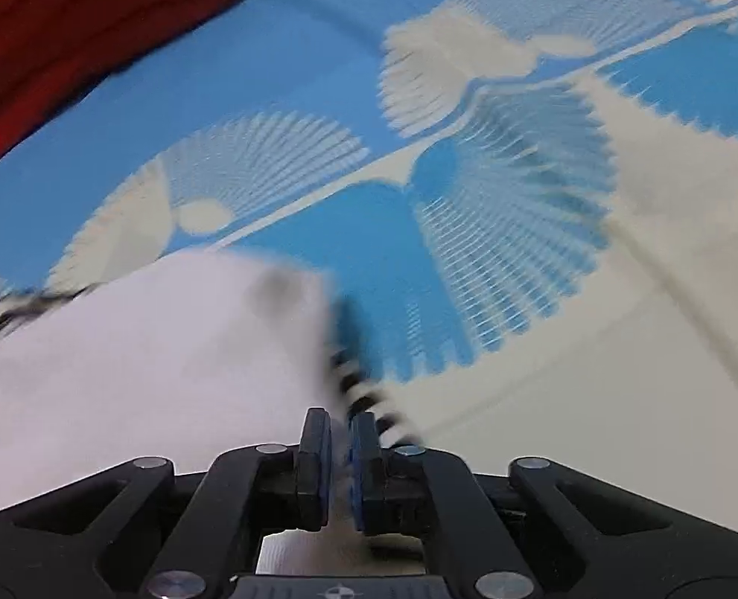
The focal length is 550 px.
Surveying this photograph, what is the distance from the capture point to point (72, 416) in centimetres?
20.2

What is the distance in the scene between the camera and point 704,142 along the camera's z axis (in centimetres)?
26.2

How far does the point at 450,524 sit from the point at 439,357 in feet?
0.577

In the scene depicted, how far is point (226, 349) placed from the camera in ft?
0.688

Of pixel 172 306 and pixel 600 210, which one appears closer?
pixel 172 306

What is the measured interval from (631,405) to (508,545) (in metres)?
0.161

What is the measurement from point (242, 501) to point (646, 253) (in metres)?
0.225

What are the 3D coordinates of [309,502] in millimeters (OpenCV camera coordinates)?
(-10, 34, 90)

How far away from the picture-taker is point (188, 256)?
0.799ft

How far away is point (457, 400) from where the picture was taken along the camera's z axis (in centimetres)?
23.1

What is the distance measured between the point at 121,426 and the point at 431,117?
0.266 meters

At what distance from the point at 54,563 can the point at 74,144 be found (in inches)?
24.24

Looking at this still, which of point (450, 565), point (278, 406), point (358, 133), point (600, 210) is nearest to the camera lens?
point (450, 565)

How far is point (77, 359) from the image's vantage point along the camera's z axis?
0.217 m

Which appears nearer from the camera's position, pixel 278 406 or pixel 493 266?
pixel 278 406

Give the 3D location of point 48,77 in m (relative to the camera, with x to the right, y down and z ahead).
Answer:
(-0.418, -0.293, 0.603)

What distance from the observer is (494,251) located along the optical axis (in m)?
0.271

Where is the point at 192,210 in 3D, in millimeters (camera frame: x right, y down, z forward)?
(-127, -65, 384)

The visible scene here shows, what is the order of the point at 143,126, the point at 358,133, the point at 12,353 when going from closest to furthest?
1. the point at 12,353
2. the point at 358,133
3. the point at 143,126

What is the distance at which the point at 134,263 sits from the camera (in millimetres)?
372

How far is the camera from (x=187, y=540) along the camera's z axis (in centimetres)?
6.5

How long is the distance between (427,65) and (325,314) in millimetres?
244

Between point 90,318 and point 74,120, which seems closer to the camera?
point 90,318
